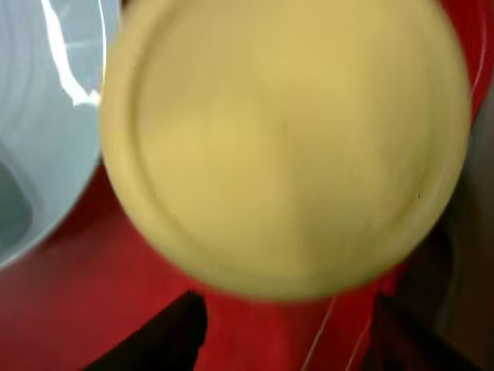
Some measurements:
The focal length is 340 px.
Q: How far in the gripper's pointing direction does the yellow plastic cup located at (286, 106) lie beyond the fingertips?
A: Approx. 0.021 meters.
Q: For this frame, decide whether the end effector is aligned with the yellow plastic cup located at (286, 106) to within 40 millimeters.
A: No.
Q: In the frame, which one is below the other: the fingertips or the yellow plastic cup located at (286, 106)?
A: The fingertips.
